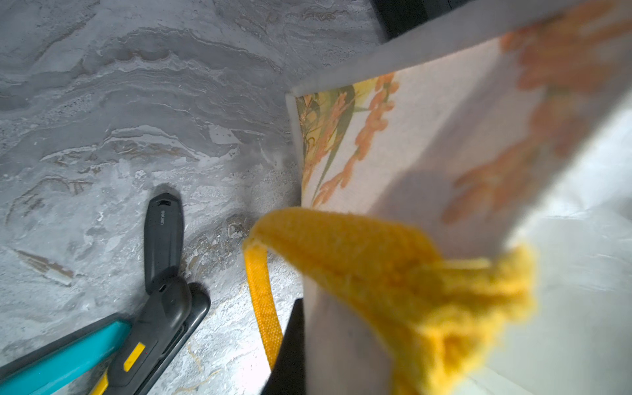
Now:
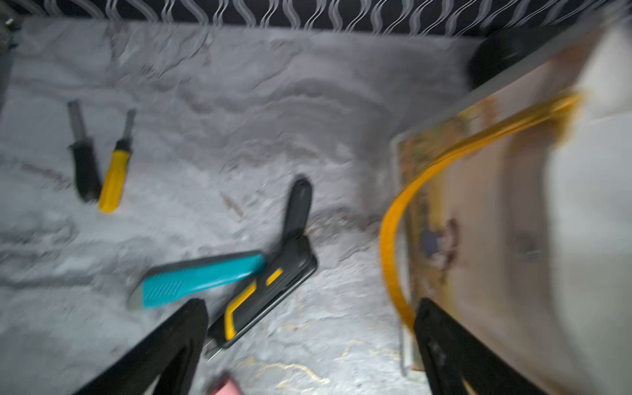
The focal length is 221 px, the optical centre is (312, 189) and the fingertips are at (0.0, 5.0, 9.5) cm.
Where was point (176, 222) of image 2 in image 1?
out of view
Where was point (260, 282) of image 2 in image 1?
[113, 372]
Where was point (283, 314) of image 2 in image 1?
[175, 378]
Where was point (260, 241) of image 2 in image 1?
[116, 299]
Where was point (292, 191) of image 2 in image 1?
[147, 217]
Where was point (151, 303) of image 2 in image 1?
out of view
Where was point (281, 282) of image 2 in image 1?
[149, 357]
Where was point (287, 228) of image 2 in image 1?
[151, 273]
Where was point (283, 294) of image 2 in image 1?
[165, 359]
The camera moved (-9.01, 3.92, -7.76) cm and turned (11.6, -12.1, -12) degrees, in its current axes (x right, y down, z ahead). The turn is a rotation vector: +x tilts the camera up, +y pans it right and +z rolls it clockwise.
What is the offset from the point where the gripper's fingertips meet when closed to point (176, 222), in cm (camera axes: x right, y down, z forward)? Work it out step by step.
In image 1: out of view, so can't triangulate
Depth ≈ 29.1 cm
Right of the camera ≈ -17.8 cm
Down from the camera ≈ 4.1 cm
Offset = (right, down, depth) − fingertips = (-17.8, 4.1, 29.1) − (0.0, 5.0, 9.5) = (-17.8, -0.9, 19.6) cm
Would closing now pinch that exact spot? no
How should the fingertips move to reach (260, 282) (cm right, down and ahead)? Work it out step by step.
In image 1: (113, 372)
Lens distortion: small
Without the rotation = (113, 372) rotated by (-11.6, 12.1, 12) degrees = (124, 373)
Disparity in x = 124 − 260 = -136 px
Pixels from centre = 124 − 312 = -188 px
Depth = (focal length × move right − pixels from centre × move ahead) ÷ disparity = (221 × (-9.01) − (-188) × (-7.76)) ÷ (-136) = (-1991.21 − 1458.88) ÷ (-136) = -3450.09 ÷ (-136) = 25.4 cm
Right of the camera ≈ -6.0 cm
Down from the camera ≈ 10.0 cm
Offset = (right, down, depth) − fingertips = (-6.0, 10.0, 25.4) − (0.0, 5.0, 9.5) = (-6.0, 5.0, 15.9) cm
Would closing now pinch that exact spot? no
